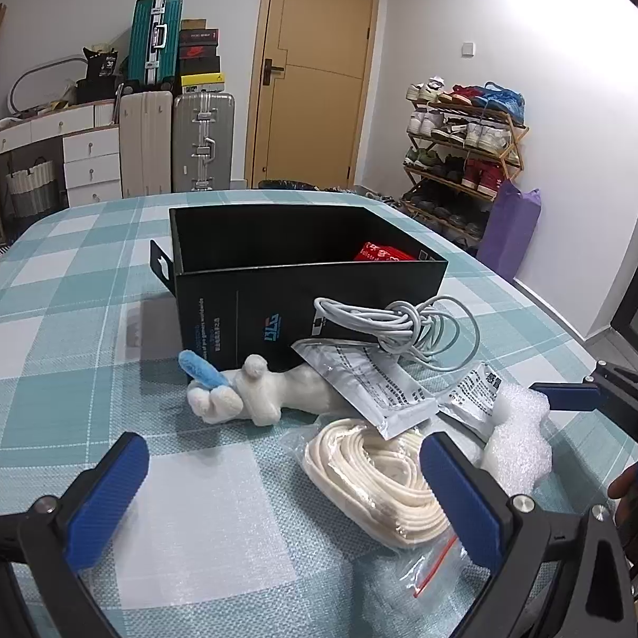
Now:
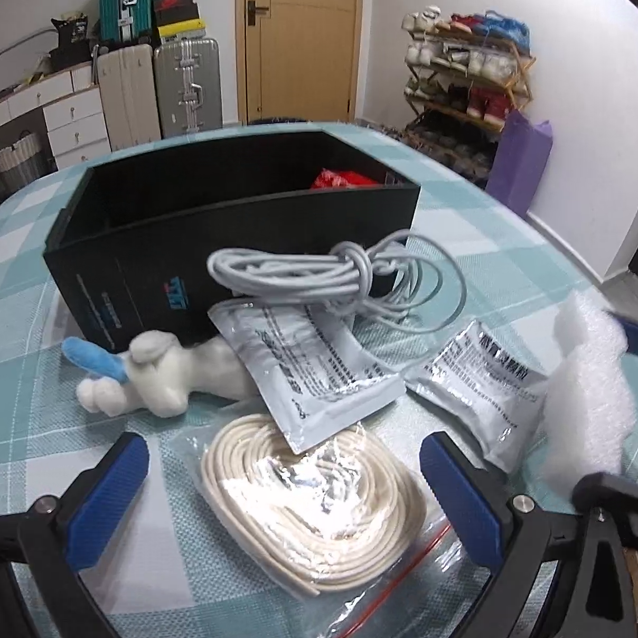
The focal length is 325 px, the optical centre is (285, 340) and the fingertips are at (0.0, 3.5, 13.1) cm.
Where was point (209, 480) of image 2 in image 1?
[317, 466]
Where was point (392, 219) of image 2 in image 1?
[425, 286]
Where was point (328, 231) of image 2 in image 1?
[380, 292]
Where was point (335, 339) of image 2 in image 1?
[389, 372]
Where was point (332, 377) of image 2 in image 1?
[391, 398]
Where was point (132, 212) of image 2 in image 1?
[214, 255]
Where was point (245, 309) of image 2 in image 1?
[323, 346]
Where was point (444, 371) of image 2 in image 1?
[462, 398]
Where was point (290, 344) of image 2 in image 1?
[358, 373]
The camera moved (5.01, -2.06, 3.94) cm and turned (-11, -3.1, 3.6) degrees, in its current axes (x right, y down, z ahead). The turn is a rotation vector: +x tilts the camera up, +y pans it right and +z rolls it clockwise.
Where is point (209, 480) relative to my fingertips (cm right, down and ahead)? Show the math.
Match in image 1: (317, 466)
Lens distortion: large, but it has little effect on this depth
Without the rotation = (317, 466) rotated by (11, 3.1, -3.6) degrees = (338, 396)
Disparity in x = 338 − 209 = 129 px
Pixels from centre = 338 − 285 = 53 px
Depth = (focal length × move right − pixels from centre × move ahead) ÷ disparity = (325 × 5.01 − 53 × 3.94) ÷ 129 = (1628.25 − 208.82) ÷ 129 = 1419.43 ÷ 129 = 11.0 cm
Right of the camera ≈ -2.8 cm
Down from the camera ≈ 5.2 cm
From the fingertips = (right, down, depth) − fingertips = (-2.8, 5.2, 11.0) − (0.0, 3.5, 13.1) = (-2.8, 1.7, -2.1) cm
Between the fingers? maybe
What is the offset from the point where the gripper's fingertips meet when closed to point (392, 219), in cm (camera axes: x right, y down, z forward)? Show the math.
Match in image 1: (425, 286)
Lens distortion: too large to triangulate
Depth by eye ≈ 15.2 cm
Right of the camera ≈ 5.4 cm
Down from the camera ≈ -6.2 cm
From the fingertips = (right, down, depth) − fingertips = (5.4, -6.2, 15.2) − (0.0, 3.5, 13.1) = (5.4, -9.7, 2.1) cm
Between the fingers? no
